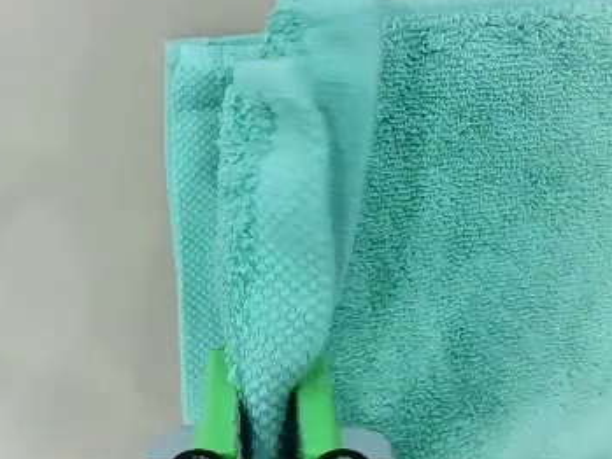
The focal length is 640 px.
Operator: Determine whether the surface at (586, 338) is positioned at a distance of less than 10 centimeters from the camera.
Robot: No
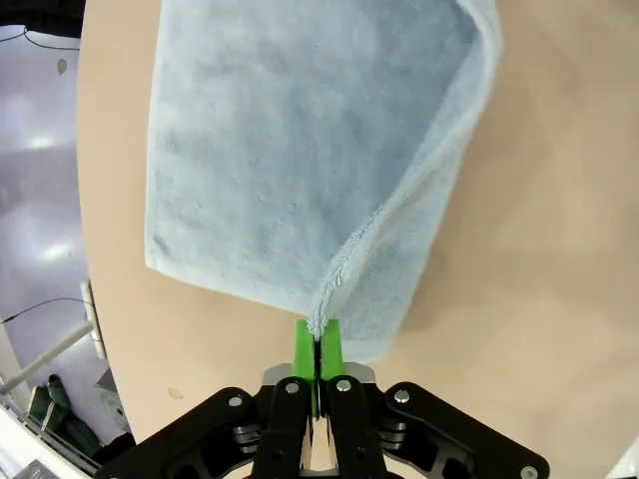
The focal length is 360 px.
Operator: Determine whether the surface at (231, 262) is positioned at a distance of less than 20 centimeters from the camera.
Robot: No
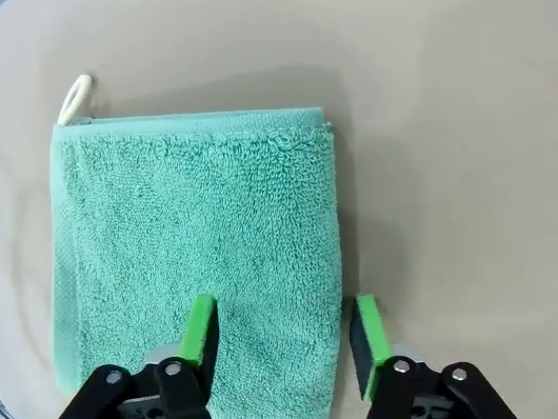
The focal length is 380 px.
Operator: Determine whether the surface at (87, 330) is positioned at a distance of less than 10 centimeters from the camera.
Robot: No
